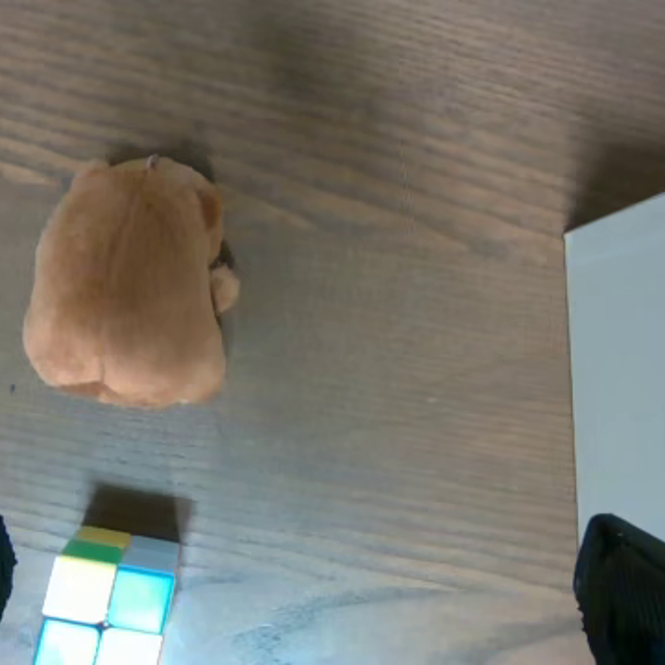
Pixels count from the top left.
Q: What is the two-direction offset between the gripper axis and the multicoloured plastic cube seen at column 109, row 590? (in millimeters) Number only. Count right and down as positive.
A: -74, 135
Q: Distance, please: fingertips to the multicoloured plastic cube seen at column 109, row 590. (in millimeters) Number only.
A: 188
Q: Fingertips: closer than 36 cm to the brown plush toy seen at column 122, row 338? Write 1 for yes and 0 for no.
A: 1
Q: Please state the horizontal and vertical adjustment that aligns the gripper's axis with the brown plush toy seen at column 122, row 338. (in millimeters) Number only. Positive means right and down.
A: -62, 30
